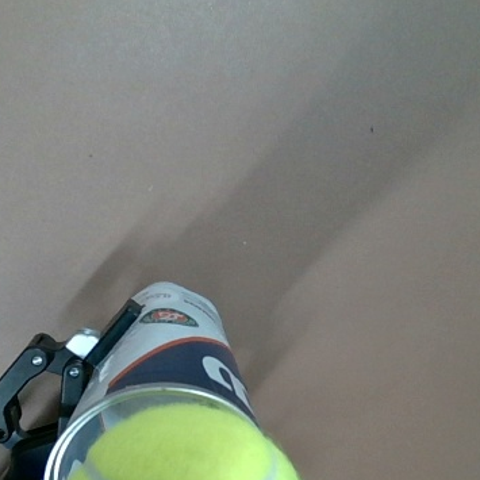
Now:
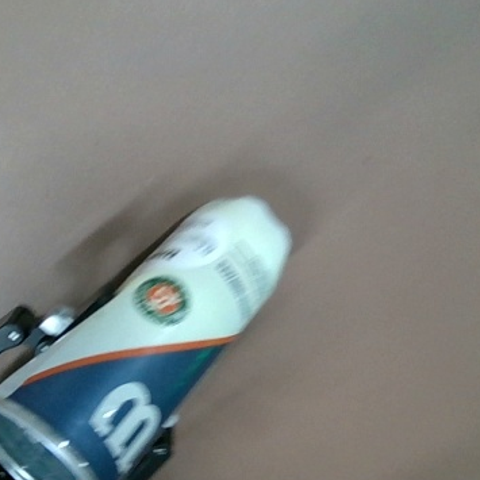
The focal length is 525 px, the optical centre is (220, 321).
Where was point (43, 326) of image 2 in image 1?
[70, 346]
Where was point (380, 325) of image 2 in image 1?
[424, 305]
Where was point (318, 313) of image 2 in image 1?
[356, 302]
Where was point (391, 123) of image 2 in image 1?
[393, 85]
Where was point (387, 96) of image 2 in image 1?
[384, 58]
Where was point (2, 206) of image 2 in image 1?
[3, 240]
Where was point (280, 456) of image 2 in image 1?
[344, 477]
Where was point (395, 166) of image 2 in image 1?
[406, 130]
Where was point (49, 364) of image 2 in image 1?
moved
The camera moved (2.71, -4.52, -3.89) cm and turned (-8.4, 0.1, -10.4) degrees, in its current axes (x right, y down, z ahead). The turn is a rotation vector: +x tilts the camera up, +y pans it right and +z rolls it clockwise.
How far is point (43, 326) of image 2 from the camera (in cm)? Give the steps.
Match in image 1: (70, 346)
Lens distortion: small
With the camera's turn undone = (70, 346) rotated by (8.4, -0.1, 10.4) degrees = (73, 241)
Disparity in y = 241 - 326 = -85 px
Pixels from centre = 241 - 321 = -80 px
Depth = (focal length · move down - pixels from centre · move ahead) / disparity = (525 · (-4.52) - (-80) · (-3.89)) / (-85) = (-2373 - 311.2) / (-85) = -2684.2 / (-85) = 31.6 cm
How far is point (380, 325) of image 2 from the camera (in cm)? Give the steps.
Match in image 1: (424, 305)
Lens distortion: small
With the camera's turn undone = (424, 305) rotated by (8.4, -0.1, 10.4) degrees = (432, 265)
Disparity in y = 265 - 325 = -60 px
Pixels from centre = 265 - 321 = -56 px
Depth = (focal length · move down - pixels from centre · move ahead) / disparity = (525 · (-4.52) - (-56) · (-3.89)) / (-60) = (-2373 - 217.84) / (-60) = -2590.84 / (-60) = 43.2 cm
